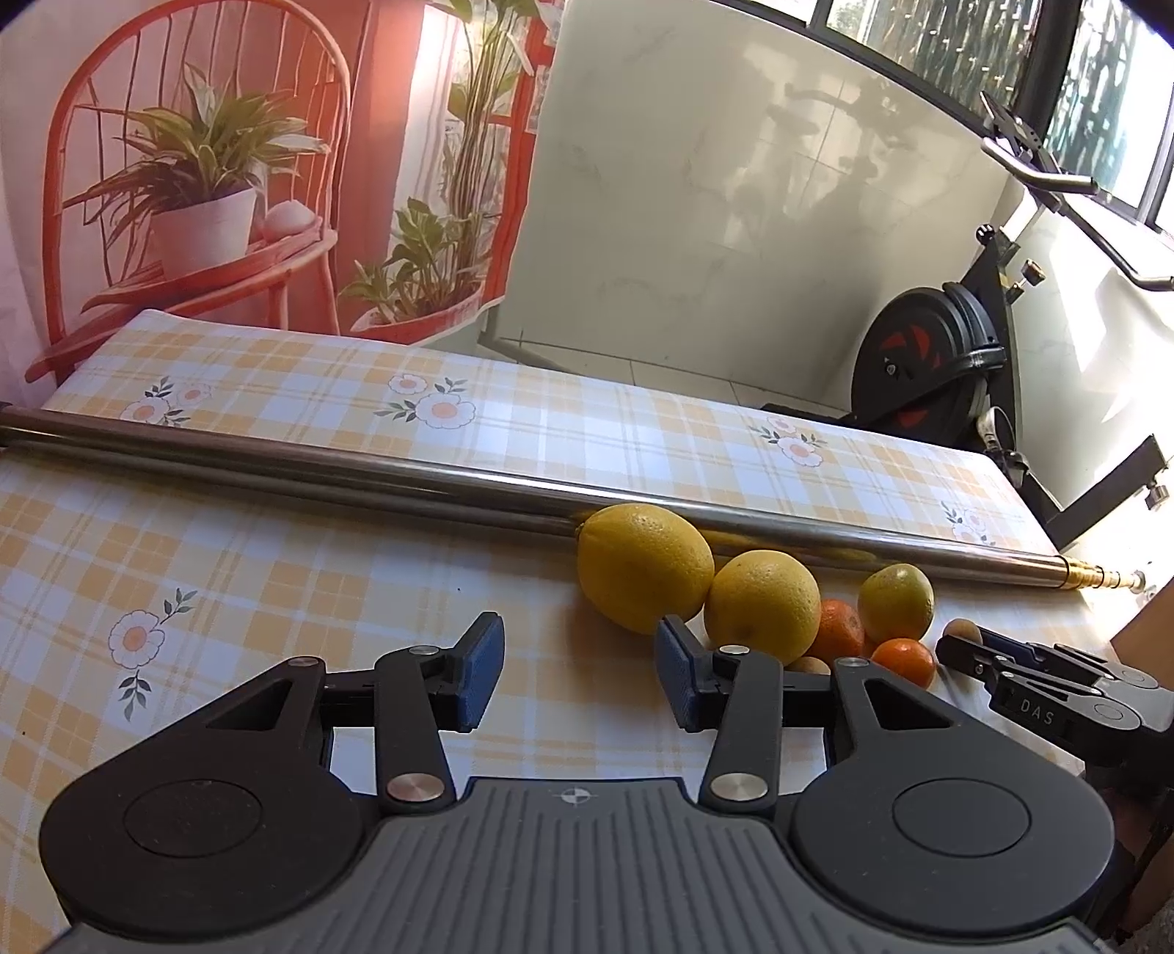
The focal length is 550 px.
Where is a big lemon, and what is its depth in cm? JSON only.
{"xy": [646, 564], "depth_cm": 22.4}
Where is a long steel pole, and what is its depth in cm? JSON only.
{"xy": [446, 492], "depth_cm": 25.9}
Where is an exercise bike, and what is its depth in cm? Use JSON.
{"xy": [935, 376], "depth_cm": 97.0}
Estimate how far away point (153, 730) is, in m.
0.16
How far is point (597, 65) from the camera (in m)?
0.91
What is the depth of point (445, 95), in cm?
65.0
